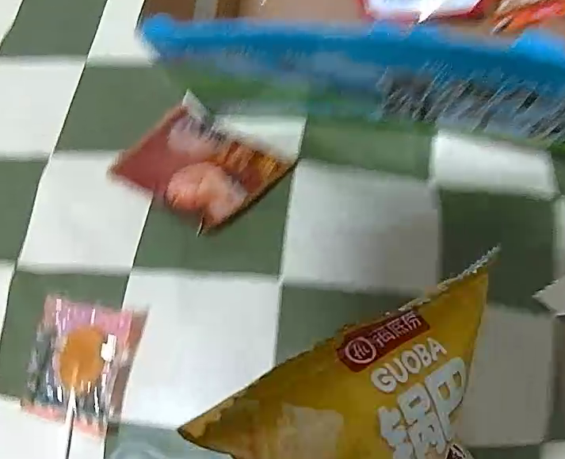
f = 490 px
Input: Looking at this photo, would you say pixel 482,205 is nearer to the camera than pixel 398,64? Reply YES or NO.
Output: NO
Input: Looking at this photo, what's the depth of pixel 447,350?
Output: 91mm
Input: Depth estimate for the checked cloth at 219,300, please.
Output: 219mm
